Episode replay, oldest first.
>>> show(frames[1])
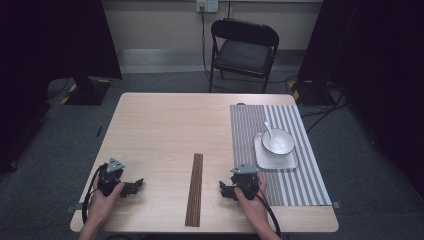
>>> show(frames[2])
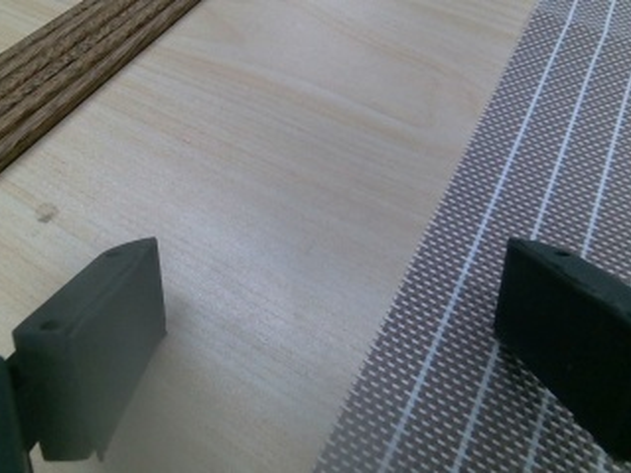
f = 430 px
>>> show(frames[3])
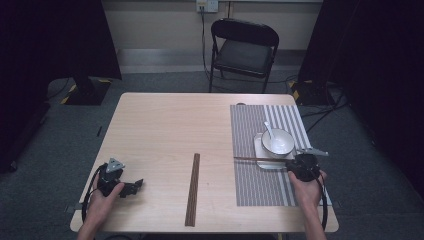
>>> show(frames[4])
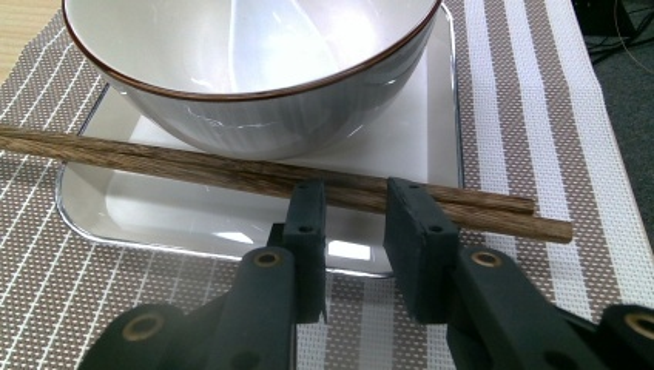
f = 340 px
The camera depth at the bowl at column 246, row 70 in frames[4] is 0.132 m.
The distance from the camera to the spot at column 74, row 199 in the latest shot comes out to 0.127 m.
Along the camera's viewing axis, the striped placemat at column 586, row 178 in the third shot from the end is 0.127 m out.
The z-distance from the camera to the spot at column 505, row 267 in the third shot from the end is 0.087 m.
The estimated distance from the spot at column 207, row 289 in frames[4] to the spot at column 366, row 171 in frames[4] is 0.077 m.
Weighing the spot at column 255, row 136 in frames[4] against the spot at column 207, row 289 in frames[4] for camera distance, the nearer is the spot at column 255, row 136 in frames[4].
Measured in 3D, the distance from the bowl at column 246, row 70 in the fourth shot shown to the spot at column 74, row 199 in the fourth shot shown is 0.082 m.
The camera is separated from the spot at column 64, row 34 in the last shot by 0.191 m.
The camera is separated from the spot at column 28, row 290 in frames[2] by 0.102 m.
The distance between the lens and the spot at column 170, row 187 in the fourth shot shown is 0.142 m.
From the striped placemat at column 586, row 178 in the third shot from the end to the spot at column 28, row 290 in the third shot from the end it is 0.154 m.
